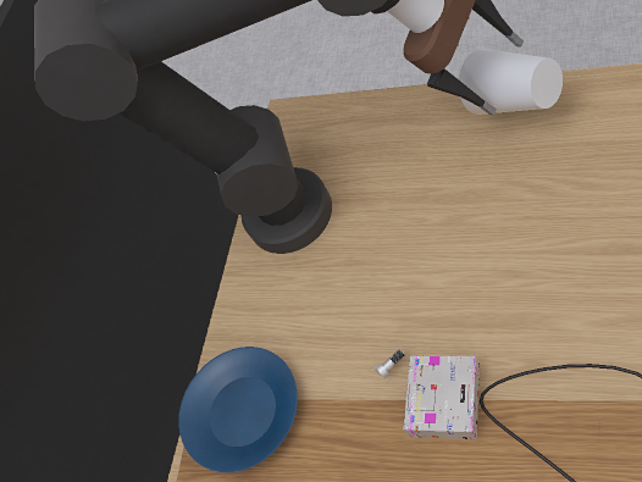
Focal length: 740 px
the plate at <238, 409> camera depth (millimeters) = 926
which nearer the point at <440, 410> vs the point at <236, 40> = point at <440, 410>
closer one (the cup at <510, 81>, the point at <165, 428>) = cup at <510, 81>
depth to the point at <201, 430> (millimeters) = 923
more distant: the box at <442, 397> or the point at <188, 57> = point at <188, 57>
